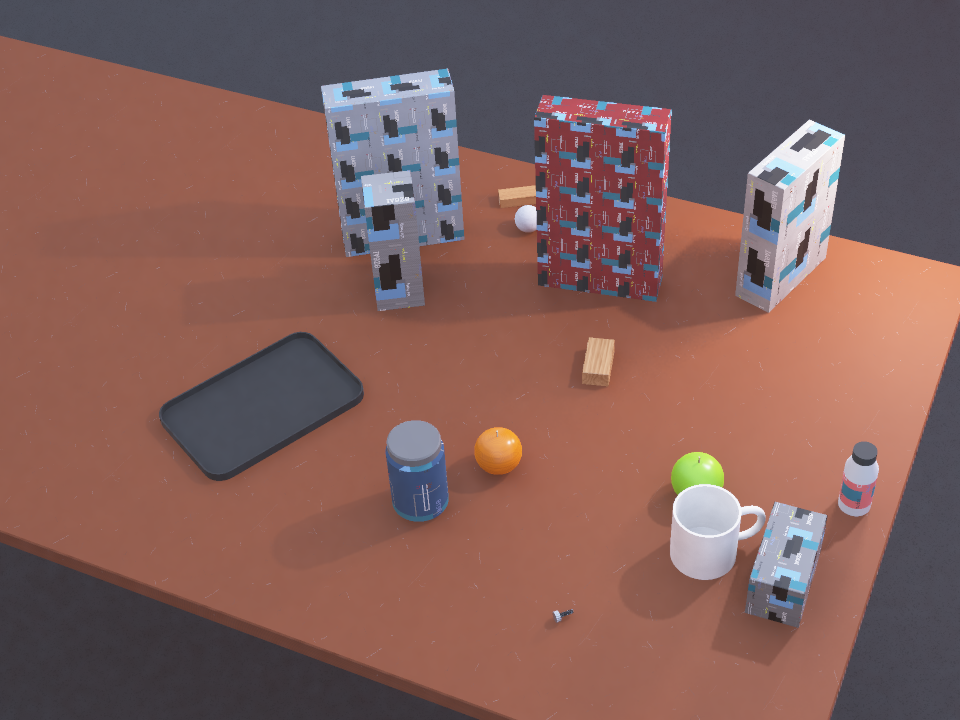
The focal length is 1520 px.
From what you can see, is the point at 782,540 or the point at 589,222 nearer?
the point at 782,540

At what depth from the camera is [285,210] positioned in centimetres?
245.2

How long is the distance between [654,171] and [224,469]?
2.353 ft

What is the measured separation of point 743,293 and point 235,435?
2.530ft

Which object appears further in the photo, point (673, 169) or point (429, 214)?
point (673, 169)

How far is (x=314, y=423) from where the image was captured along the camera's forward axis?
6.906 ft

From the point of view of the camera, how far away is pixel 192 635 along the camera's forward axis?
2.894 m

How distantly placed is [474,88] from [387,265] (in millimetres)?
1982

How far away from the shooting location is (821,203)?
2198 millimetres

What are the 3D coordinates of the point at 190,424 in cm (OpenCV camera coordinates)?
(-40.6, 9.0, 212.6)

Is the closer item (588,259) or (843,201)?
(588,259)

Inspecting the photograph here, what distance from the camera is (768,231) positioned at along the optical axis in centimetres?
213.7

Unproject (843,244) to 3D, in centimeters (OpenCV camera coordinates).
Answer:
(56.0, -17.8, 233.4)

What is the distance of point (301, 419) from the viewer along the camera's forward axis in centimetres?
212.4

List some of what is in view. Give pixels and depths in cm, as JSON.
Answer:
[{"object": "block", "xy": [598, 361], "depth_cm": 214.7}, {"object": "box", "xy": [601, 196], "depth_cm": 214.5}]

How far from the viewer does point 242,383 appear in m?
2.178

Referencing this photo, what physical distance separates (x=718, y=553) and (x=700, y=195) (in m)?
1.997

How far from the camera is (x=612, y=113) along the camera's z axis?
6.803ft
